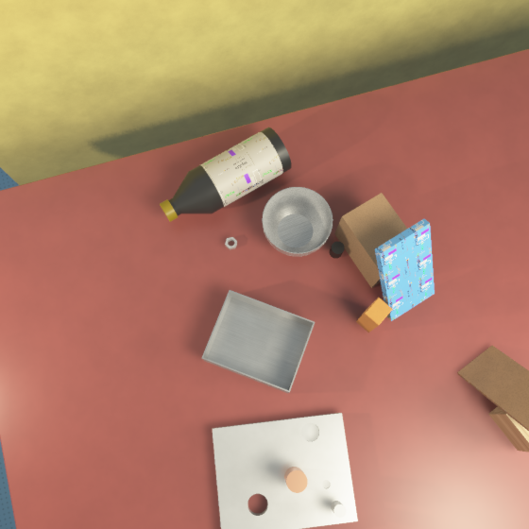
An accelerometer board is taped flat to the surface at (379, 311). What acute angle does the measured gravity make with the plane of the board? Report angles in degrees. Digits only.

90

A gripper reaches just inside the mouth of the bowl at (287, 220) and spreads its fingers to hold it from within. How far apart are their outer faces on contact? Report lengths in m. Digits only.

0.097

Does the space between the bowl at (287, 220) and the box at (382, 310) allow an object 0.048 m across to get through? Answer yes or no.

yes

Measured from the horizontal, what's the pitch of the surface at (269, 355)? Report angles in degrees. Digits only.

0

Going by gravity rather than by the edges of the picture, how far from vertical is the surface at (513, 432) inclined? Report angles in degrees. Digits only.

1

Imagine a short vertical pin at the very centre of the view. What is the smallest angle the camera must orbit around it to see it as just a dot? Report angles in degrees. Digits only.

15

